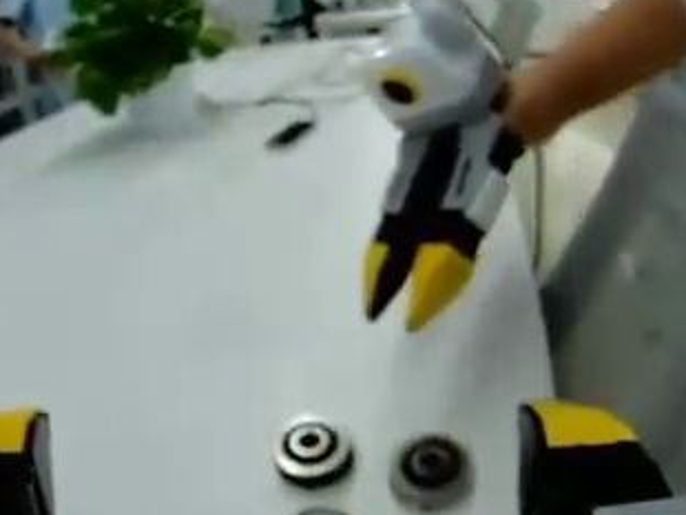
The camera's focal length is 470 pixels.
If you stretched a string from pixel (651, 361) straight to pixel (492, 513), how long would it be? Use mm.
The distance is about 128 millimetres.
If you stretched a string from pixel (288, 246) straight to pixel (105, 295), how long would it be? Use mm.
The distance is about 181 millimetres.
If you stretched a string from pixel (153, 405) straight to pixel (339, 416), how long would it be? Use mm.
The distance is about 122 millimetres.
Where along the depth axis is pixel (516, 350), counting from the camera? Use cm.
The depth is 31.3 centimetres.
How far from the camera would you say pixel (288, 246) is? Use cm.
Looks like 45.1 centimetres.
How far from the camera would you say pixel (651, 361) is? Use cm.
23.8 centimetres.
